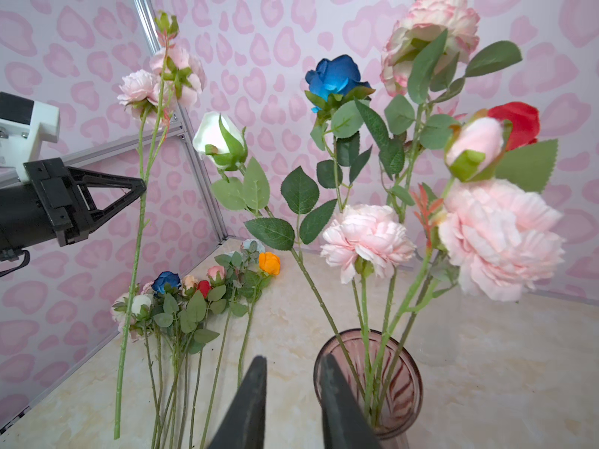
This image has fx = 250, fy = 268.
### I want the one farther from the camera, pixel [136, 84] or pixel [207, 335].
Pixel [207, 335].

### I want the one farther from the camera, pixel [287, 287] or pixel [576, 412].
Pixel [287, 287].

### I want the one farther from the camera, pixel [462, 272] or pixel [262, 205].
Pixel [262, 205].

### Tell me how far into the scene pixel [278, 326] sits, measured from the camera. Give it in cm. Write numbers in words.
Fifty-six centimetres.

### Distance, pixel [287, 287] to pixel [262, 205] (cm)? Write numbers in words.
Forty-four centimetres.

